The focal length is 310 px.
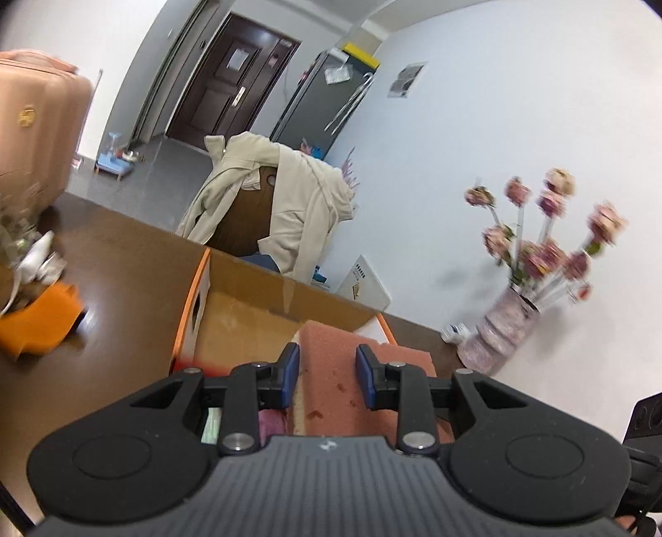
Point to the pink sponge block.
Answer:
(331, 371)

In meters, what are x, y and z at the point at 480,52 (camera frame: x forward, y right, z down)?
(1.212, 0.828, -1.227)

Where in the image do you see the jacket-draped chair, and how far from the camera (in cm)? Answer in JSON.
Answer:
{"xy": [269, 214], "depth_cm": 106.9}

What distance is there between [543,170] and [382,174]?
1061 mm

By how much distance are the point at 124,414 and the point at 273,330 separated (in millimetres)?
416

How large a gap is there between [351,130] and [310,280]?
1.87 metres

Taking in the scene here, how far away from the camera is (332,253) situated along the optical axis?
1.96 metres

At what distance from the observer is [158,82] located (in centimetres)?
252.3

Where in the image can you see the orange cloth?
[37, 318]

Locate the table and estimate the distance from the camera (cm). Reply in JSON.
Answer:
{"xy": [123, 289], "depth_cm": 35.6}

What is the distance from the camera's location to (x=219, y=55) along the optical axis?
3.32 meters

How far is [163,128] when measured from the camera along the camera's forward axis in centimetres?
355.2

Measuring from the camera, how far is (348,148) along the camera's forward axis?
241.1 centimetres

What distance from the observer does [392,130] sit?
182.8 cm

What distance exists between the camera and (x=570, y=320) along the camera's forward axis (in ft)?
1.99

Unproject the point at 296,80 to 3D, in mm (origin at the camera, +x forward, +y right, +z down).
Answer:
(3741, -483, -2773)

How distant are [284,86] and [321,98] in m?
1.70

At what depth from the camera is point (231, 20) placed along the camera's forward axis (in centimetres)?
304.0

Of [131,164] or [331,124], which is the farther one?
[331,124]

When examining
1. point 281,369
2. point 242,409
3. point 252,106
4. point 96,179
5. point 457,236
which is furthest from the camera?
point 252,106

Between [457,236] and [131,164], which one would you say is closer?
[457,236]
